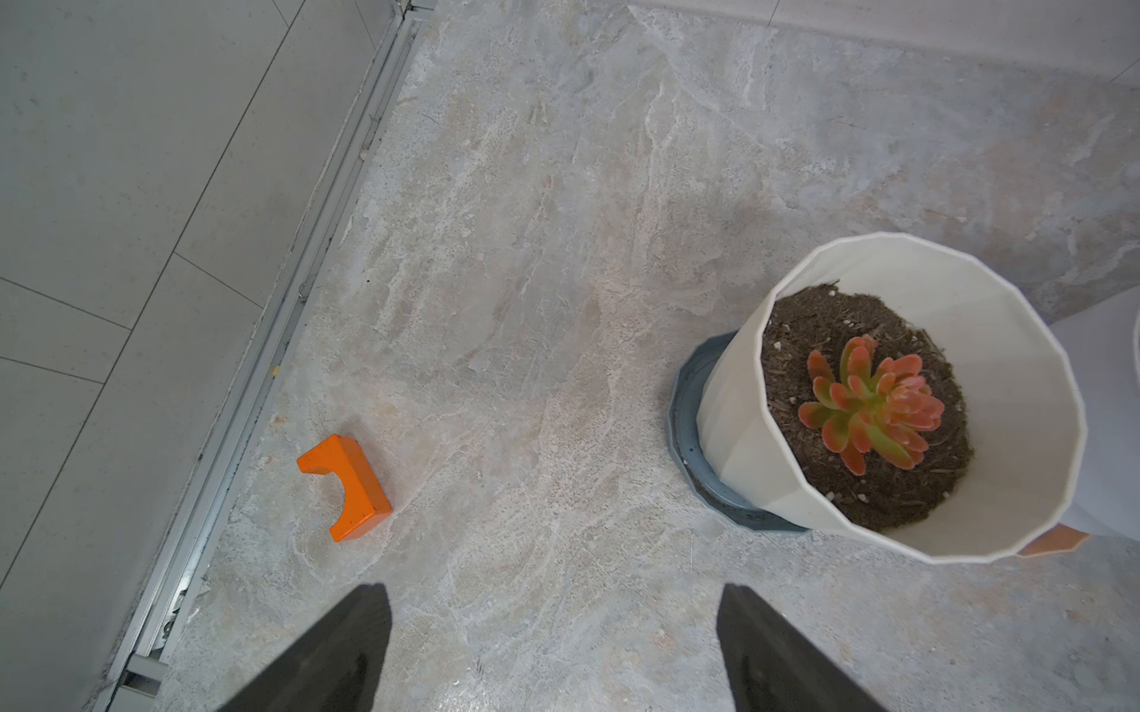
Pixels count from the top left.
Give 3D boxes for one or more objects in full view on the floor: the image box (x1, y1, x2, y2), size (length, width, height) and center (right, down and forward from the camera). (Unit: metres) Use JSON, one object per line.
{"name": "orange arch block", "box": [297, 434, 392, 542], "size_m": [0.064, 0.034, 0.031], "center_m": [-0.149, 0.084, 0.263]}

